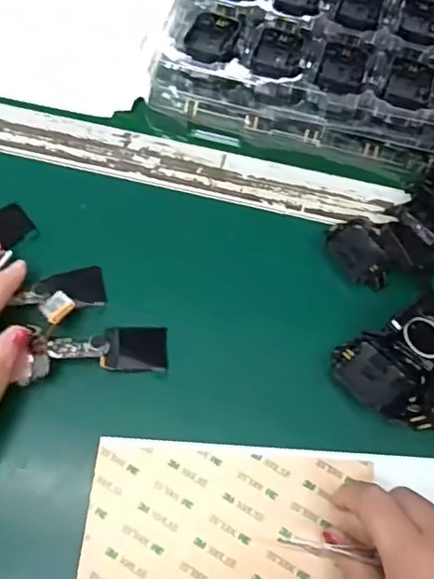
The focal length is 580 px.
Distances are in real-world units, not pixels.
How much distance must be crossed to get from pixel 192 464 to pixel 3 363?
0.123 m

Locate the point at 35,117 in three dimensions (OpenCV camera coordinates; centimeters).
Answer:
(-13.3, -12.8, 44.5)

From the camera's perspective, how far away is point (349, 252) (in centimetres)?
38.2

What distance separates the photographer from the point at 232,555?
314 millimetres

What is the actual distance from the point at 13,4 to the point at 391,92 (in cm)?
32.9

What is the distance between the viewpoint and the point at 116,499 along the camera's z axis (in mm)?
328

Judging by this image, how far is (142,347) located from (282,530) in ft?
0.445

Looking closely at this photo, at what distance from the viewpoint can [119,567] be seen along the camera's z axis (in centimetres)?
31.4

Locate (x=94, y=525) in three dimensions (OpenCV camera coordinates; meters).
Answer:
(-0.067, 0.131, 0.323)

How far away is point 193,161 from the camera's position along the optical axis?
1.398 ft

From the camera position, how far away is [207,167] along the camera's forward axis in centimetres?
42.4

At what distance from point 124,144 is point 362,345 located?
0.228 m

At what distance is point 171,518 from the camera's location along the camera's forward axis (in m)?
0.323

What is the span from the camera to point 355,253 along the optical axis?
0.381m

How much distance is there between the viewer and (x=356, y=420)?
345 millimetres

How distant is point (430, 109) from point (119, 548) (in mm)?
333

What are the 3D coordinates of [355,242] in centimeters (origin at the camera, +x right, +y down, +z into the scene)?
(9.4, -3.1, 38.3)
